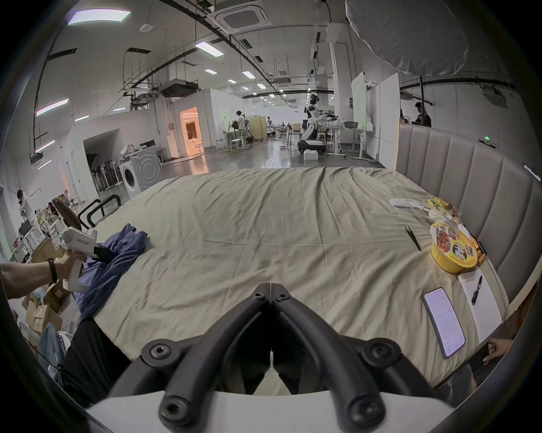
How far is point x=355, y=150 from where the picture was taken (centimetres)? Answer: ~410.5 cm.
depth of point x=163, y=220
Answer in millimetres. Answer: ~569 mm.
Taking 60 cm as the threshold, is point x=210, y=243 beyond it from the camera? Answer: No.
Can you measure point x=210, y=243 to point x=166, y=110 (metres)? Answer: ~8.314 m.
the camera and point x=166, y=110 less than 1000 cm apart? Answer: Yes.
